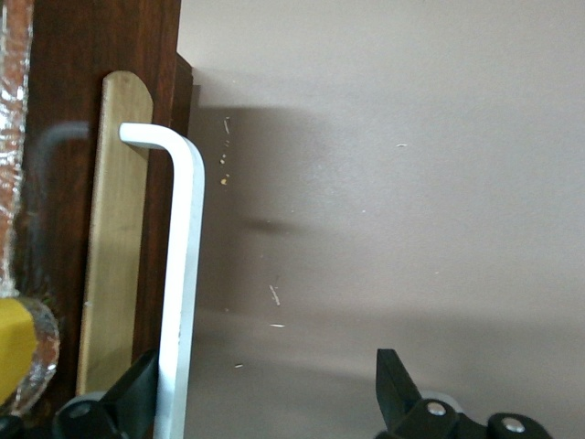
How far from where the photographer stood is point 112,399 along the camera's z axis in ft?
0.37

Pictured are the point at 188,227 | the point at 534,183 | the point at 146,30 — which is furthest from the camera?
the point at 534,183

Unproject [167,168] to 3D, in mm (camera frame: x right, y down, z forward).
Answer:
(-66, -28, 182)

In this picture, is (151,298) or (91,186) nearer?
(91,186)

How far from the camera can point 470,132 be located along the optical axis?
0.25 m

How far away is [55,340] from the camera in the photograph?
0.402ft

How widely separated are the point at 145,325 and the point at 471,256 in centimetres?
21.4

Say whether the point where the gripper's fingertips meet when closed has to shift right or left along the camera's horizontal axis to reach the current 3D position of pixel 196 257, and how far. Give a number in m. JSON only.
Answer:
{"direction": "left", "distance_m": 0.028}

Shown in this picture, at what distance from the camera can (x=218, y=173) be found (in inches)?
11.39

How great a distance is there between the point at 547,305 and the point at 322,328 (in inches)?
6.18

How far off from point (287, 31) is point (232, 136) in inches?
3.65

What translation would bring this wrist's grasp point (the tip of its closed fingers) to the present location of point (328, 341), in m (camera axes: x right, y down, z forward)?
(0.036, 0.028, 0.107)

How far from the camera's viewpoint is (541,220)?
0.790 feet

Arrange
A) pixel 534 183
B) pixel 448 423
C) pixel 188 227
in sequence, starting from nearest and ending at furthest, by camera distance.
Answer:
pixel 448 423, pixel 188 227, pixel 534 183

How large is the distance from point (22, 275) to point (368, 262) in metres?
0.21

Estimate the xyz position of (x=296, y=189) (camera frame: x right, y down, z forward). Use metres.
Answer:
(0.001, -0.026, 0.276)

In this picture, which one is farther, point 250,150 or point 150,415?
point 250,150

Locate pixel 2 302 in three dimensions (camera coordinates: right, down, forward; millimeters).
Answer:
(-91, 24, 109)

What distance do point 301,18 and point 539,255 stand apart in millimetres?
247

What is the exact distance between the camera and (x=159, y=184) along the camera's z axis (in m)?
0.18

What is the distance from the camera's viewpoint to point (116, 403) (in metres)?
0.11

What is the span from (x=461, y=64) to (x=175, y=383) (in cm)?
26.7

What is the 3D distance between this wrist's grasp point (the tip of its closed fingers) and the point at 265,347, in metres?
0.12

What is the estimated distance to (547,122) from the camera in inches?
9.44

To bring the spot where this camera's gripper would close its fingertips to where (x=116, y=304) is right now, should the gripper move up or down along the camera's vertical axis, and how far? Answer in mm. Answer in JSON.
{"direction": "up", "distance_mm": 28}

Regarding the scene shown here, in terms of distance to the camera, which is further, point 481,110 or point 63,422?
point 481,110

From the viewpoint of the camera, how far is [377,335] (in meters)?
0.26
